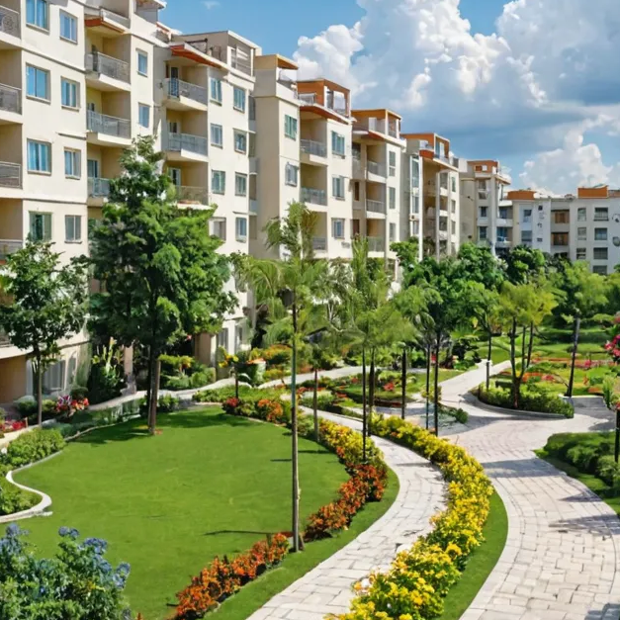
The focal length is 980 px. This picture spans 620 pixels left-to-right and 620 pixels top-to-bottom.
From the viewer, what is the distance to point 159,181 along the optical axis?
32.4 m

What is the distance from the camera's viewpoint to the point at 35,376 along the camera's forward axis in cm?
3344

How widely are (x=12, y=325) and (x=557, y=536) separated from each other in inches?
706

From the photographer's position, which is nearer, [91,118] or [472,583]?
[472,583]

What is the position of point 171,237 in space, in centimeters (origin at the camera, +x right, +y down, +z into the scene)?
(-459, -239, 3224)

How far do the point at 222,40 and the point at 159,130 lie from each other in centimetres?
835

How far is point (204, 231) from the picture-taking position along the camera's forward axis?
3361cm

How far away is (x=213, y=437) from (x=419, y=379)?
1700cm

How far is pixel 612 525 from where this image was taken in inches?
801

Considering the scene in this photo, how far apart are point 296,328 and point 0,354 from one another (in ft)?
47.9

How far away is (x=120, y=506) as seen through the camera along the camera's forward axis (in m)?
21.7

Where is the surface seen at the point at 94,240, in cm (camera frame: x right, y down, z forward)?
(-720, -231, 3233)

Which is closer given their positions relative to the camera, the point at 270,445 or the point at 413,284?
the point at 270,445

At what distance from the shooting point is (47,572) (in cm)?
1286

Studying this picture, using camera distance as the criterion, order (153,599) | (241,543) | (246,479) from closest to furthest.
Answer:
(153,599), (241,543), (246,479)

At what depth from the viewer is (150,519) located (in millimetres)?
20493

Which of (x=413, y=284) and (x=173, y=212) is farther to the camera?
(x=413, y=284)

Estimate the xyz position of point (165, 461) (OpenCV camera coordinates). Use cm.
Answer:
(-404, 424, 2700)

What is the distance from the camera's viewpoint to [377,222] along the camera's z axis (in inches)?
2620

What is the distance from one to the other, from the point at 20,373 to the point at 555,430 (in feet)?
61.1

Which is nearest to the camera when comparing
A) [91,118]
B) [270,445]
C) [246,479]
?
[246,479]

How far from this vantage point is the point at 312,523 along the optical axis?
19890mm

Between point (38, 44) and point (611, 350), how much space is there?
21.9 m
